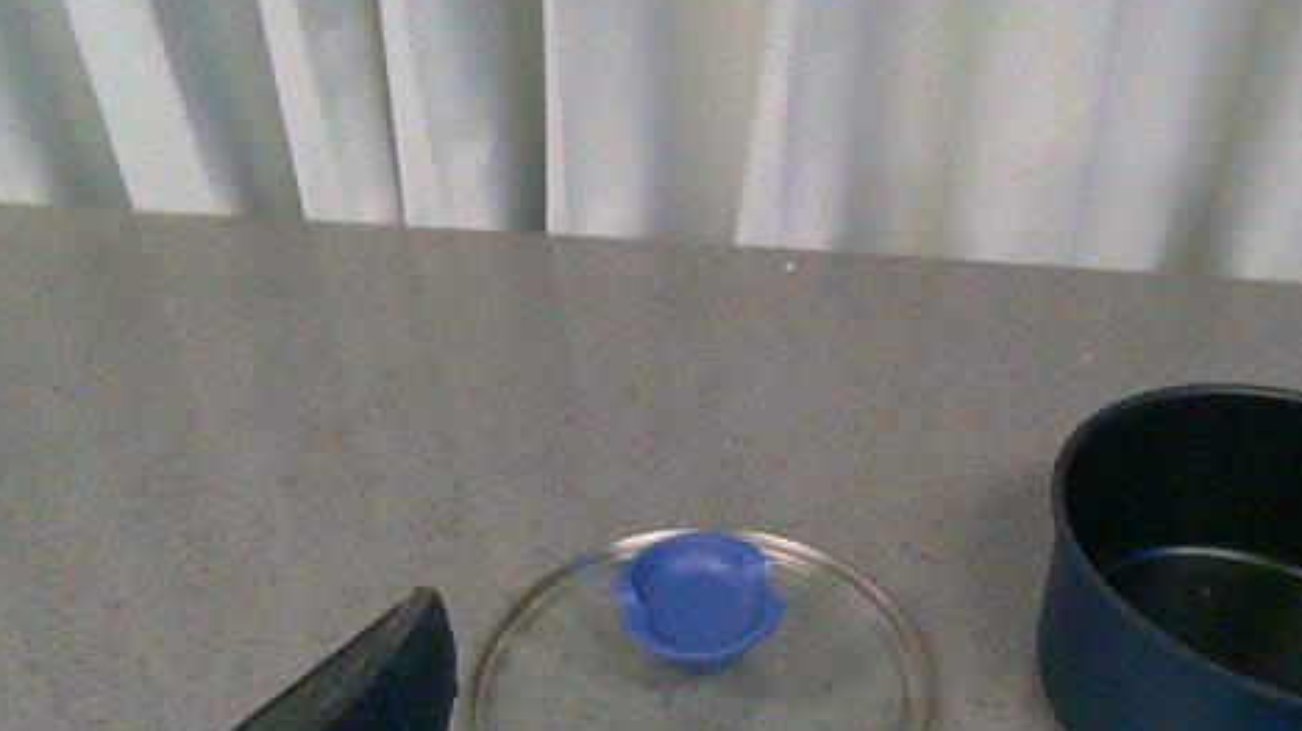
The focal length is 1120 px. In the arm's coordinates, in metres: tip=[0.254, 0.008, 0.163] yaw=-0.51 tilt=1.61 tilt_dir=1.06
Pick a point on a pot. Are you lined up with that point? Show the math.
Pot: at (1228, 518)
Spot straight below the gripper: below the image
Gap right in the image ~ 0.185 m
Gap up in the image ~ 0.307 m
Image right, in the arm's axes = (cos(yaw), sin(yaw)) = (cos(-0.51), sin(-0.51)) = (0.873, -0.488)
Image up, in the arm's axes = (-sin(yaw), cos(yaw)) = (0.488, 0.873)
Move = gap right * image right + gap up * image up = 0.185 * (0.873, -0.488) + 0.307 * (0.488, 0.873) = (0.311, 0.178) m
New position = tip + move = (0.254, 0.008) + (0.311, 0.178) = (0.565, 0.186) m
Distance to move = sqrt(0.311**2 + 0.178**2) = 0.358 m
Lined up (within 0.02 m)? 0.358 >= 0.02, so no
